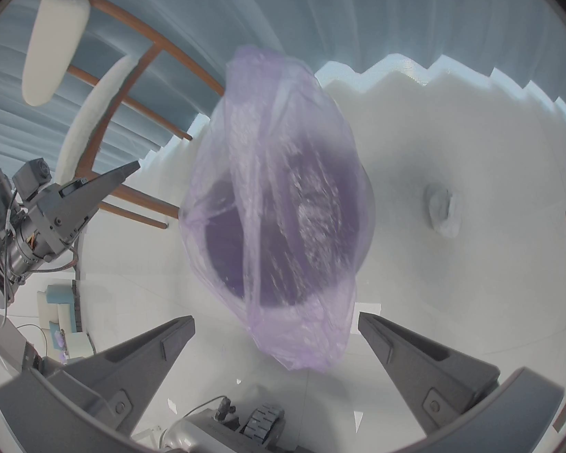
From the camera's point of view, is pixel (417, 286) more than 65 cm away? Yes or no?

no

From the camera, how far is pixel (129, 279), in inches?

around 30.6 in

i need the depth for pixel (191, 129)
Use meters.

around 0.759 m

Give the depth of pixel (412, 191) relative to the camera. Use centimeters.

around 35.2 cm

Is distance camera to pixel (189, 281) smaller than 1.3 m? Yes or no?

yes

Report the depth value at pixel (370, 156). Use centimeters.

around 40.8 cm

